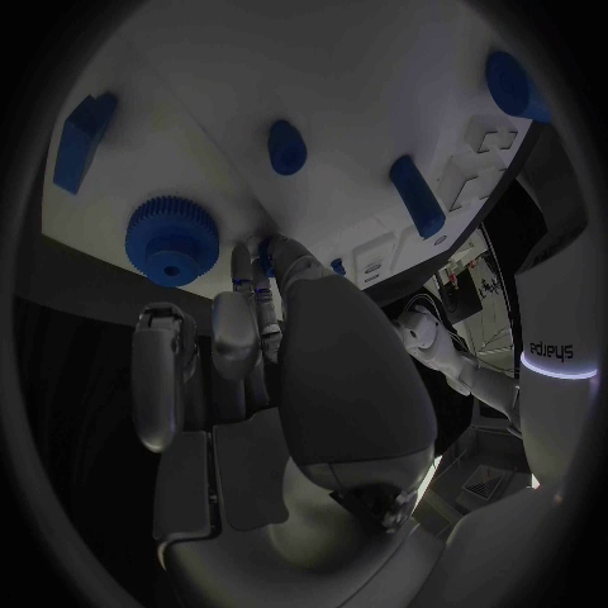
Distance from camera: which is greater, the surface at (414,281) or the blue gear seen at (171,236)? Reply in plain English.

Of the pair the surface at (414,281) and the blue gear seen at (171,236), the one farther out is the surface at (414,281).

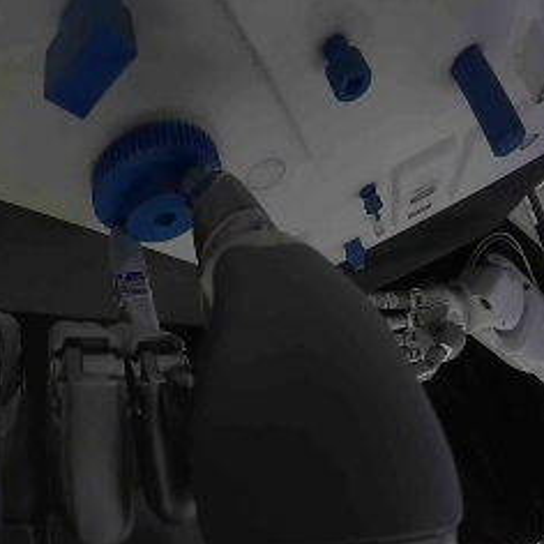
Distance from camera: which is greater, the blue block seen at (84,42) or the surface at (335,28)? Reply in plain English.

Of the pair the blue block seen at (84,42) and the surface at (335,28), the one farther out is the surface at (335,28).

